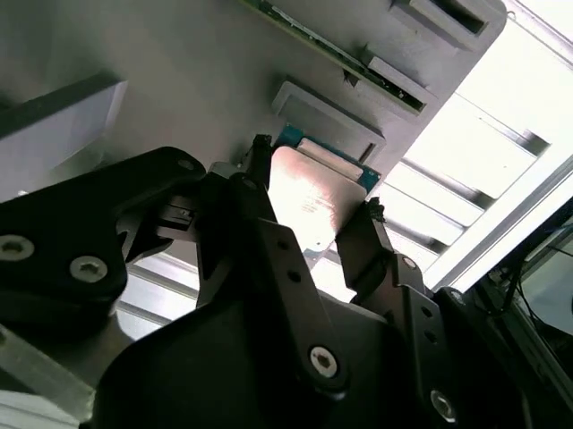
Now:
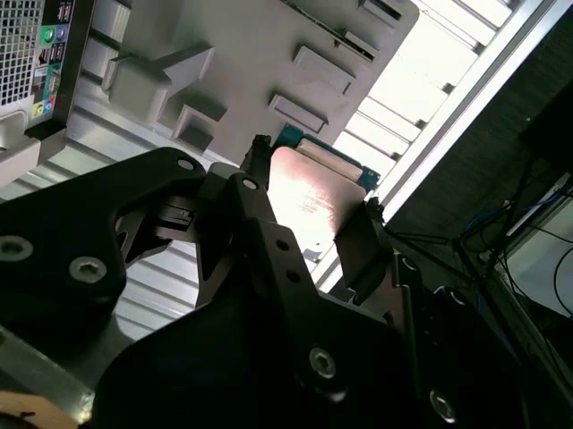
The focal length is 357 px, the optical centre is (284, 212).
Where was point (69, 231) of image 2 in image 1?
on the gripper
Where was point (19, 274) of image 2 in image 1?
on the gripper
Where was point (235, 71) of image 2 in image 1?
[167, 122]
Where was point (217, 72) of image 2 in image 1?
[134, 125]
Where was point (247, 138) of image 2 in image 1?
hidden
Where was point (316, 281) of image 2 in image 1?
hidden
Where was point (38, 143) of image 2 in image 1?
out of view
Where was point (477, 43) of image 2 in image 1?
out of view
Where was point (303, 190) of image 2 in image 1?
moved
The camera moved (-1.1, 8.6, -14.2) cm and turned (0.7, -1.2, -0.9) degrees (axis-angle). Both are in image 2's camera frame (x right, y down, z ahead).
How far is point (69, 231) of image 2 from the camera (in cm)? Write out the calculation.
Same point in image 1: it moves with the camera, so can't triangulate
Depth ≈ 6.9 cm
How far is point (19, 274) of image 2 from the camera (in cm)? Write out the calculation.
Same point in image 1: it moves with the camera, so can't triangulate
Depth ≈ 5.7 cm
